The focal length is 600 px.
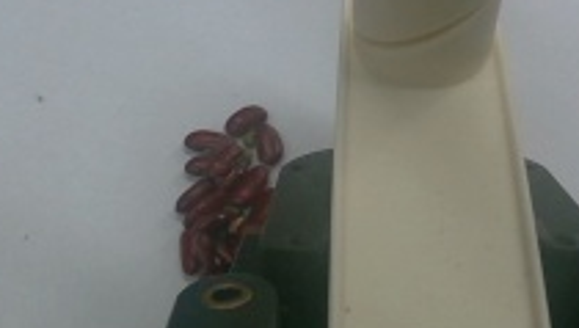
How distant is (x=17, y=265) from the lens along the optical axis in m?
0.173

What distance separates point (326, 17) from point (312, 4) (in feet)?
0.033

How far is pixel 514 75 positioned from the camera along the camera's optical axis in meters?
0.229

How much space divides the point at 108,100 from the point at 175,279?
0.074 metres

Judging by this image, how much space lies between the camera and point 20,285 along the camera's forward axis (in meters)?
0.170

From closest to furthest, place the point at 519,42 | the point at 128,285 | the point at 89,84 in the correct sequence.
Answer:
the point at 128,285 < the point at 89,84 < the point at 519,42

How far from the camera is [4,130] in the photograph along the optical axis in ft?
0.670

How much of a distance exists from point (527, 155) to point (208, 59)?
0.396ft

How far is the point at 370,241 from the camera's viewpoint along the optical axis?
3.03 inches

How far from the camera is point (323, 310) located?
3.09 inches

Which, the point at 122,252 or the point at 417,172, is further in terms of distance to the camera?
the point at 122,252

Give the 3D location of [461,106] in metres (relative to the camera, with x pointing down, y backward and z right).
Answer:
(-0.009, -0.089, 0.026)

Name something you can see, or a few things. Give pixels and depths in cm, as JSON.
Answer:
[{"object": "brush", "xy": [431, 290], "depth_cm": 7.2}, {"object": "beans", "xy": [227, 186], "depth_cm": 18.8}]

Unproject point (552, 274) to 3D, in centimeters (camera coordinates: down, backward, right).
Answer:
(1.5, -7.5, 3.5)

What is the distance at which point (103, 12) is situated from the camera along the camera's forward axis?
24.3cm

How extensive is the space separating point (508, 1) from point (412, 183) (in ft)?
0.684

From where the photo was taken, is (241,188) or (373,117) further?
(241,188)

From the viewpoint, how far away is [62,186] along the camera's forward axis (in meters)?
0.191
